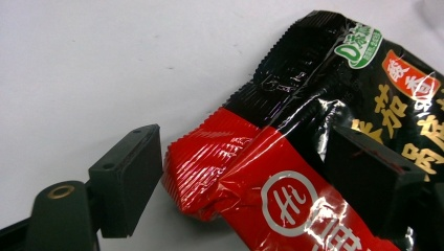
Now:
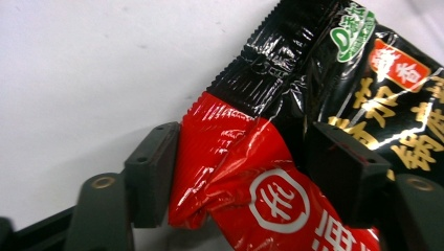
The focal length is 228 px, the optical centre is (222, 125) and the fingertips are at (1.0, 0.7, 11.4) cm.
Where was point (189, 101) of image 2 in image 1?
[207, 115]
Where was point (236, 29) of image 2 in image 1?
[251, 50]
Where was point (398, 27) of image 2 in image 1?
[408, 42]
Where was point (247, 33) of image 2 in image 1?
[261, 55]
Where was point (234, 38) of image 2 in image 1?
[249, 58]
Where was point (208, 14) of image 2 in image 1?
[227, 37]
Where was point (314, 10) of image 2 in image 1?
[320, 33]
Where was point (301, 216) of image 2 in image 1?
[307, 220]
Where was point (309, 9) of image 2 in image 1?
[315, 33]
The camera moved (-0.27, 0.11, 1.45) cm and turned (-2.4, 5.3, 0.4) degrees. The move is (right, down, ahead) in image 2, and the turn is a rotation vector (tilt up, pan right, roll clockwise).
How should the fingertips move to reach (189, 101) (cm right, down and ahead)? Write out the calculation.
Same point in image 1: (207, 115)
Lens distortion: small
Without the rotation = (207, 115) rotated by (2.4, -5.3, -0.4) degrees = (185, 105)
Parallax in x = 185 - 189 = -4 px, too small to triangulate
Estimated depth ≈ 11.9 cm
Right of the camera = (x - centre x) × depth / focal length = (189 - 222) × 11.9 / 228 = -1.7 cm
Down from the camera = (y - centre y) × depth / focal length = (101 - 125) × 11.9 / 228 = -1.3 cm
Offset = (right, down, depth) - fingertips = (-1.7, -1.3, 11.9) - (1.0, 0.7, 11.4) = (-2.7, -2.0, 0.5) cm
Between the fingers? maybe
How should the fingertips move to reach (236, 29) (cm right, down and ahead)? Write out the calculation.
Same point in image 1: (251, 50)
Lens distortion: small
Without the rotation = (251, 50) rotated by (2.4, -5.3, -0.4) degrees = (229, 40)
Parallax in y = 40 - 29 = 11 px
Pixels from centre = 40 - 125 = -85 px
Depth = (focal length × move down - pixels from centre × move ahead) / parallax = (228 × 0.11 - (-85) × 1.45) / 11 = (25.08 - (-123.25)) / 11 = 148.33 / 11 = 13.5 cm
Right of the camera = (x - centre x) × depth / focal length = (236 - 222) × 13.5 / 228 = 0.8 cm
Down from the camera = (y - centre y) × depth / focal length = (29 - 125) × 13.5 / 228 = -5.7 cm
Offset = (right, down, depth) - fingertips = (0.8, -5.7, 13.5) - (1.0, 0.7, 11.4) = (-0.2, -6.4, 2.1) cm
Between the fingers? no
